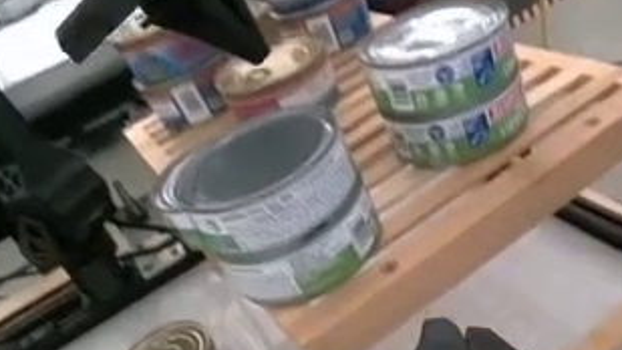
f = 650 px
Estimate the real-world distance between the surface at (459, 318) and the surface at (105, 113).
About 67.7 centimetres
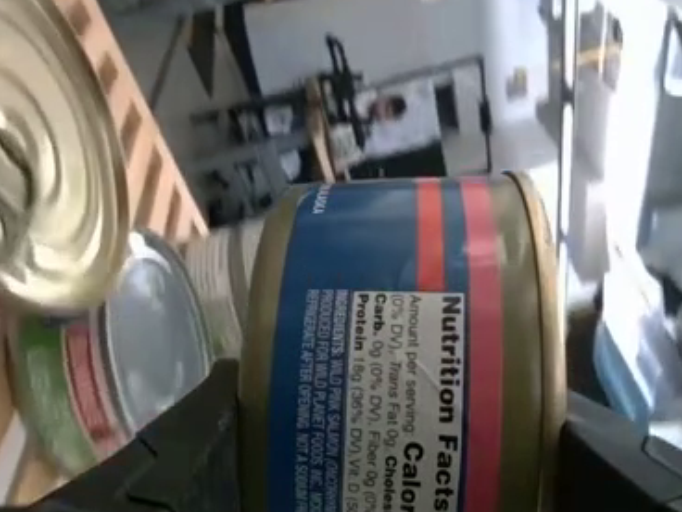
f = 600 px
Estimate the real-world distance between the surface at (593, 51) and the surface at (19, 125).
About 412.4 centimetres
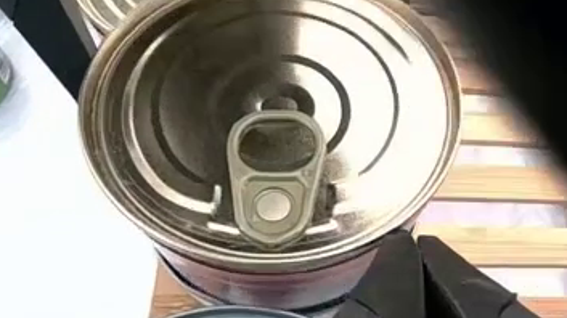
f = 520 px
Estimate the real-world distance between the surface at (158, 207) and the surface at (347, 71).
About 5.6 centimetres
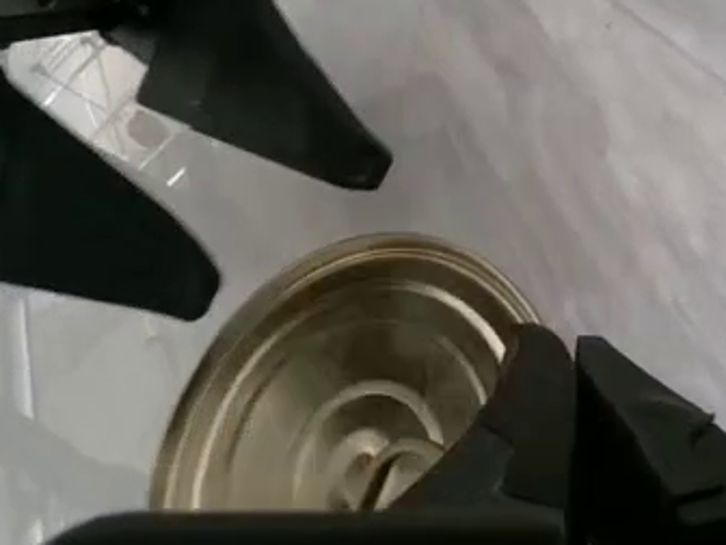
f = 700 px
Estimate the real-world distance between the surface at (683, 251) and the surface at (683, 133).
About 2.8 centimetres
